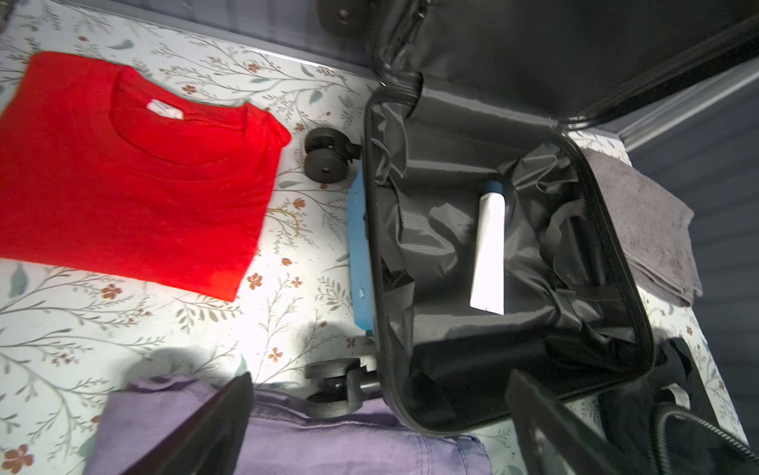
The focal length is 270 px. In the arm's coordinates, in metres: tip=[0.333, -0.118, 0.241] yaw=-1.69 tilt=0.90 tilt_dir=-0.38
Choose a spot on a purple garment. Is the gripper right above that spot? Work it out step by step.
Purple garment: pixel (362, 442)
Where the gripper would land: (318, 370)
Gap right in the picture ~ 0.048 m
Gap up in the picture ~ -0.061 m
Picture right, in the arm's axes = (cos(yaw), sin(yaw)) = (cos(-1.69), sin(-1.69)) = (-0.119, -0.993)
Picture up, in the arm's axes = (-sin(yaw), cos(yaw)) = (0.993, -0.119)
Move = gap right * picture right + gap up * picture up = 0.048 * (-0.119, -0.993) + (-0.061) * (0.993, -0.119) = (-0.066, -0.040) m
Target = tip + move = (0.333, -0.118) + (-0.066, -0.040) = (0.267, -0.158) m
Distance to move = sqrt((-0.066)**2 + (-0.040)**2) = 0.077 m
Lined up (within 0.02 m)? 0.077 >= 0.02, so no
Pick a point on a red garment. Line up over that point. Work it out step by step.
Red garment: pixel (135, 193)
Where the gripper would land: (318, 370)
Gap right in the picture ~ -0.194 m
Gap up in the picture ~ 0.156 m
Picture right, in the arm's axes = (cos(yaw), sin(yaw)) = (cos(-1.69), sin(-1.69)) = (-0.119, -0.993)
Picture up, in the arm's axes = (-sin(yaw), cos(yaw)) = (0.993, -0.119)
Move = gap right * picture right + gap up * picture up = -0.194 * (-0.119, -0.993) + 0.156 * (0.993, -0.119) = (0.178, 0.174) m
Target = tip + move = (0.333, -0.118) + (0.178, 0.174) = (0.511, 0.056) m
Distance to move = sqrt(0.178**2 + 0.174**2) = 0.249 m
Lined up already (within 0.02 m)? 0.249 >= 0.02, so no
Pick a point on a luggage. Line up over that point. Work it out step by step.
Luggage: pixel (499, 75)
Where the gripper would land: (318, 370)
Gap right in the picture ~ 0.176 m
Gap up in the picture ~ 0.297 m
Picture right, in the arm's axes = (cos(yaw), sin(yaw)) = (cos(-1.69), sin(-1.69)) = (-0.119, -0.993)
Picture up, in the arm's axes = (-sin(yaw), cos(yaw)) = (0.993, -0.119)
Move = gap right * picture right + gap up * picture up = 0.176 * (-0.119, -0.993) + 0.297 * (0.993, -0.119) = (0.274, -0.210) m
Target = tip + move = (0.333, -0.118) + (0.274, -0.210) = (0.607, -0.328) m
Distance to move = sqrt(0.274**2 + (-0.210)**2) = 0.345 m
Lined up already (within 0.02 m)? 0.345 >= 0.02, so no
